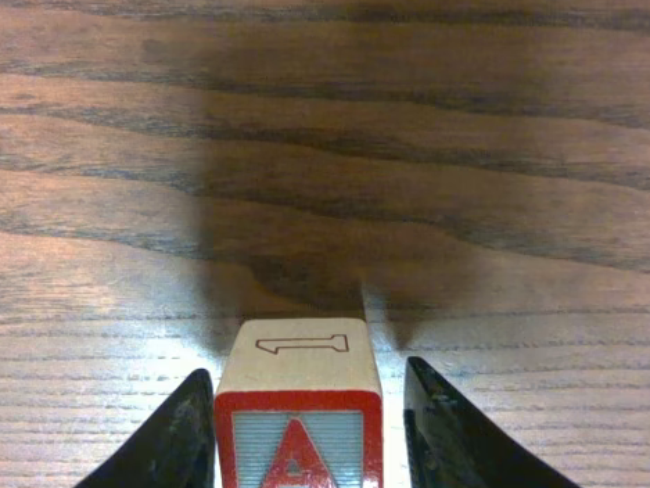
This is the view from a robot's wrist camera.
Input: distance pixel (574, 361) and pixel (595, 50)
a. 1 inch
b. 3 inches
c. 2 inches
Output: b
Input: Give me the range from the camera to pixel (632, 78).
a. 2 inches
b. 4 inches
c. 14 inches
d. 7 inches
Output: b
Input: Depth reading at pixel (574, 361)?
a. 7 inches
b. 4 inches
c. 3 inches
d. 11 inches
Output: b
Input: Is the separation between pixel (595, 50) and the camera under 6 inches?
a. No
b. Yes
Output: b
